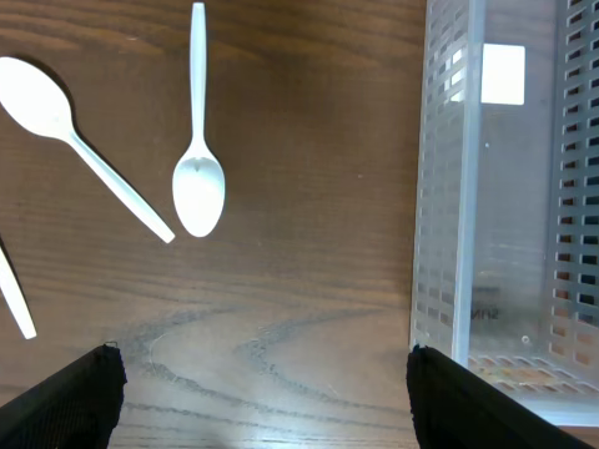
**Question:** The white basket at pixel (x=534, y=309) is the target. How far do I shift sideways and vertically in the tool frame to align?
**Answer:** 21.0 centimeters right and 12.1 centimeters down

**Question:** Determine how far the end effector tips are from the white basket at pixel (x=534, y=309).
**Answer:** approx. 30.1 centimeters

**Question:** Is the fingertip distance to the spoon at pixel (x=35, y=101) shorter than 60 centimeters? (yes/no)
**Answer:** yes

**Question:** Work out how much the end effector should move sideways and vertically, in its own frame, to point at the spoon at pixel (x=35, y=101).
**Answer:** 15.9 centimeters left and 2.6 centimeters up

